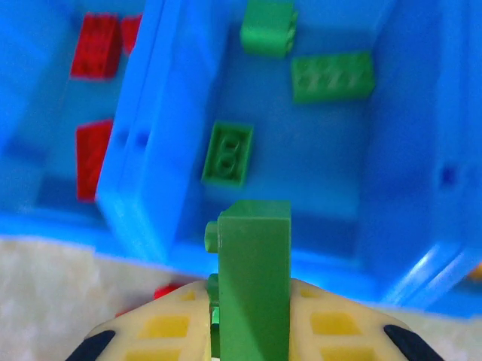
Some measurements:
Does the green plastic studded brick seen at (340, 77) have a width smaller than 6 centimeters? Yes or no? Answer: Yes
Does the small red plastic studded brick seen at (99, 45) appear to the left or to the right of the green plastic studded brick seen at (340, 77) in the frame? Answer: left
